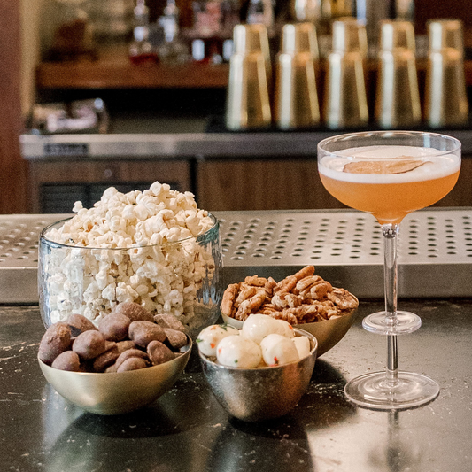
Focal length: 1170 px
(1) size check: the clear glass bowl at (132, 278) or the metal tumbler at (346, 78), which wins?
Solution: The metal tumbler
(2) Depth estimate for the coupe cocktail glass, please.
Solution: 79.8 cm
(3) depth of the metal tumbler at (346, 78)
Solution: 176.4 cm
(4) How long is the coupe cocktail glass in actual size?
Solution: 19.0 cm
